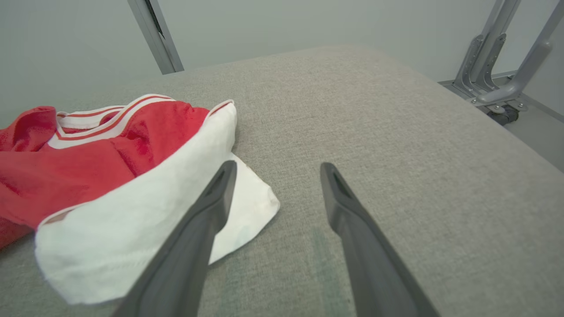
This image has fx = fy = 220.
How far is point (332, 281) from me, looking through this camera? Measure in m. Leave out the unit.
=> 0.118
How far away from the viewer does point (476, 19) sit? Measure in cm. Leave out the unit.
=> 63.0
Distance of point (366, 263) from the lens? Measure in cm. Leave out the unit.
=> 6.5
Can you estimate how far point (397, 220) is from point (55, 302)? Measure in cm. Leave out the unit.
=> 21.2
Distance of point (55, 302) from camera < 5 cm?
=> no
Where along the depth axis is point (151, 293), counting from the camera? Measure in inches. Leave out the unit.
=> 2.1
